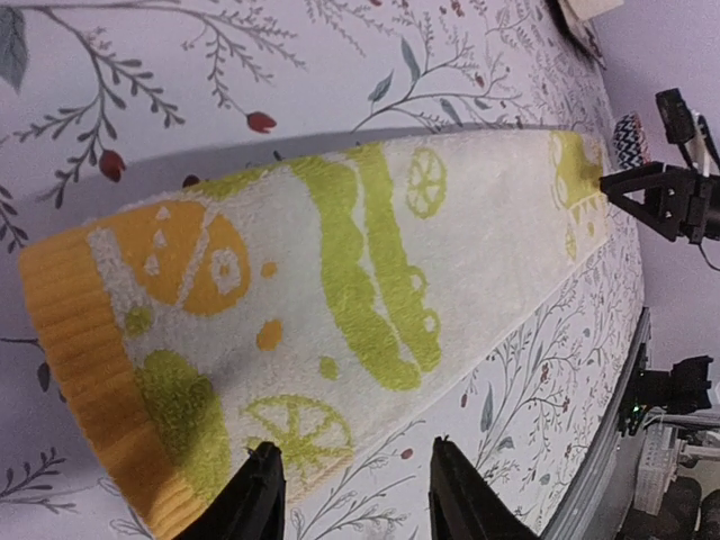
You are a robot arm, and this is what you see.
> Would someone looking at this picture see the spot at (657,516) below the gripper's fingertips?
Yes.
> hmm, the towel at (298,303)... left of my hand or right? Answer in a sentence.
Pretty sure it's left.
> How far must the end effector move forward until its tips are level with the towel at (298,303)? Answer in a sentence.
That'd be 0.047 m.
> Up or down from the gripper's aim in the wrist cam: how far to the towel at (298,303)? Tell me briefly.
Roughly 0.020 m up.
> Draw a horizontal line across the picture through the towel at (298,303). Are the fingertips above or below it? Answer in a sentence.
The fingertips appear below the towel at (298,303) in the picture.
